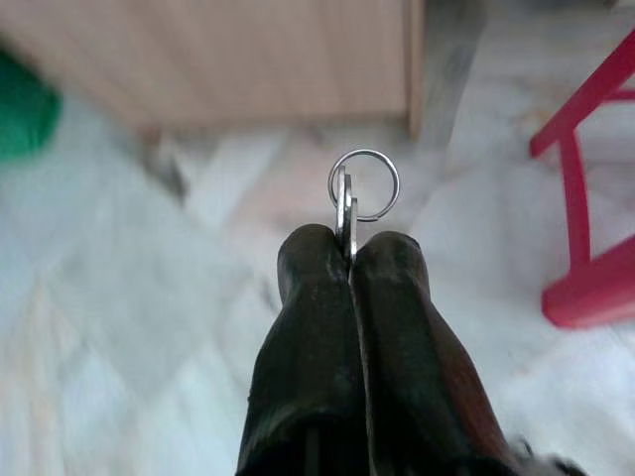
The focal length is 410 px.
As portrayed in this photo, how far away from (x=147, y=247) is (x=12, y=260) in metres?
0.326

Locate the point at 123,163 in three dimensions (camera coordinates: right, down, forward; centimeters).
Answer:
(-43.4, -16.5, 88.3)

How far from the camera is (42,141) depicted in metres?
0.924

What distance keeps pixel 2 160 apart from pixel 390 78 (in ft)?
2.955

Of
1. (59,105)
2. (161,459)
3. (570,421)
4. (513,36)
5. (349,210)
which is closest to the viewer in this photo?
(349,210)

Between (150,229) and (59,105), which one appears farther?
(59,105)

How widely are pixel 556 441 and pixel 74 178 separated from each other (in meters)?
1.030

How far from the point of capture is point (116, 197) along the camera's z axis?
0.861 meters

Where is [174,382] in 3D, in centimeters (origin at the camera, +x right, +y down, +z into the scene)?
(-26.5, 26.0, 72.5)

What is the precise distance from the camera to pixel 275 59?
0.556 m

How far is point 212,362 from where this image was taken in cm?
71.8

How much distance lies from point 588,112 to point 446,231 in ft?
0.865

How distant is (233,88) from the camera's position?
25.02 inches

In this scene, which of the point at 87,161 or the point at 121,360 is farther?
the point at 87,161

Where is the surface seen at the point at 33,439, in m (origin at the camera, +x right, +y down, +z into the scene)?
(-0.545, 0.383, 0.762)

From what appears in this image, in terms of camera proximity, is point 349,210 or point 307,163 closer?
point 349,210

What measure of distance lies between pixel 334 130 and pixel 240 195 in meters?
0.232

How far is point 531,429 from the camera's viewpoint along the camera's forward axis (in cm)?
57.1

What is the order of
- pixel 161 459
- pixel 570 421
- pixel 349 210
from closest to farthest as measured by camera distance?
pixel 349 210
pixel 570 421
pixel 161 459

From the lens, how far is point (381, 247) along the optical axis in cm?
8.7

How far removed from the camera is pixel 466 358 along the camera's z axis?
6.4 centimetres

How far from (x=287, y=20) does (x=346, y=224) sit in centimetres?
46.7

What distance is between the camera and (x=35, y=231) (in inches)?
34.61
